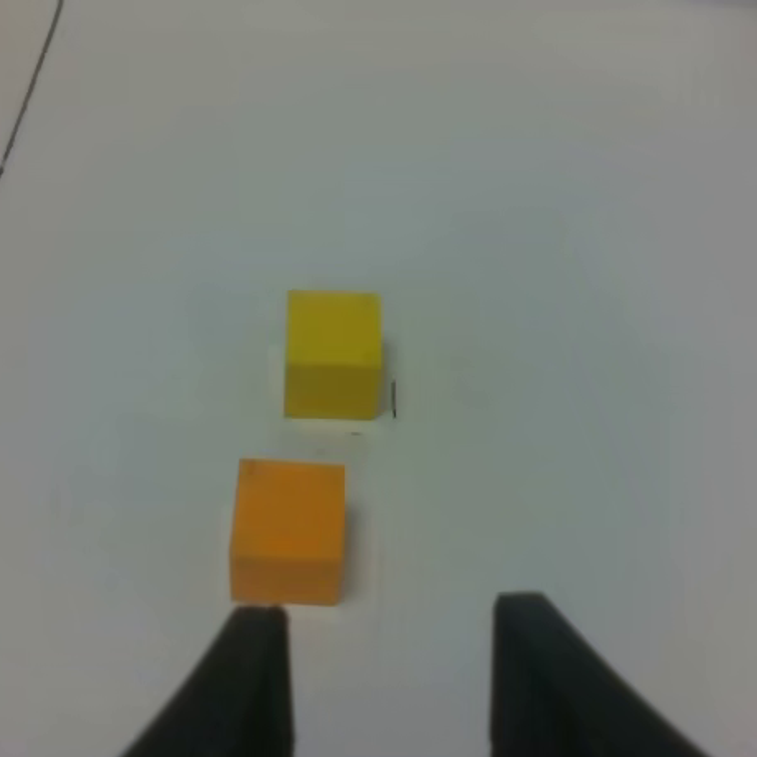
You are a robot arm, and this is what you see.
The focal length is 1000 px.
The orange block at pixel x=287, y=536: left or right of the hand? -> left
The yellow cube at pixel x=332, y=325 — how far ahead of the fingertips along the approach axis (millimeters)? Digits only. -> 306
Distance from the jaw tips to the orange block at pixel x=287, y=536 along the approach axis (millimeters)? Digits only. -> 215
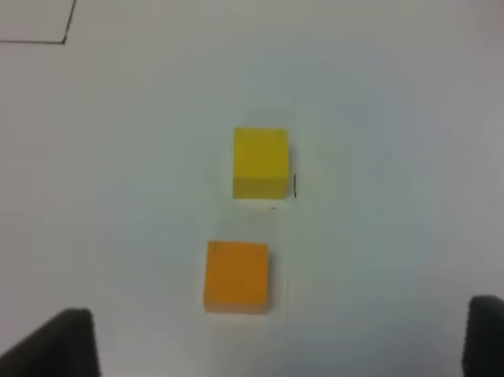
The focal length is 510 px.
The orange block at pixel x=237, y=265: left or right of the hand? -> left
The yellow cube at pixel x=261, y=149 — how far ahead of the fingertips along the approach axis (millimeters)? Digits only. -> 248
Distance from the jaw tips to the orange block at pixel x=237, y=265 along the approach axis (millimeters)? Digits only. -> 184
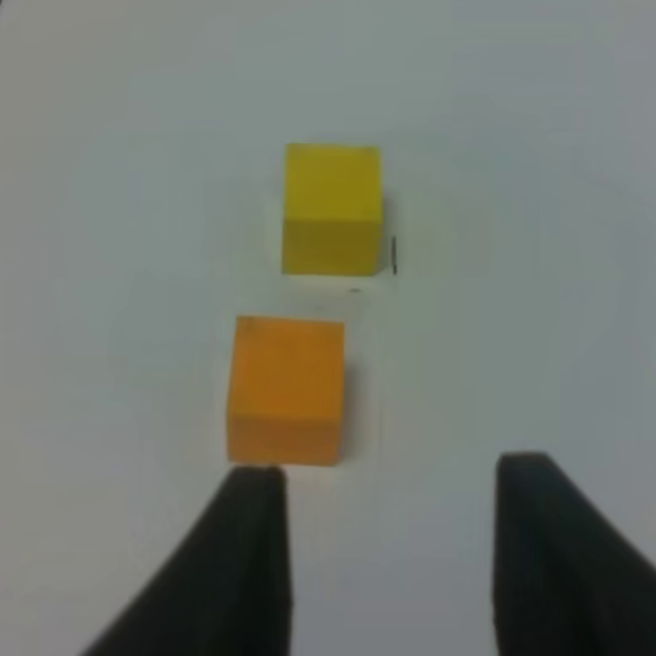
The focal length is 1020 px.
The orange block at pixel x=285, y=398: left or right of the hand? -> left
The yellow cube at pixel x=334, y=218 — how far ahead of the fingertips along the approach axis (millimeters)? Digits only. -> 288
Distance from the jaw tips to the orange block at pixel x=285, y=398 along the approach axis (millimeters)? Digits only. -> 214
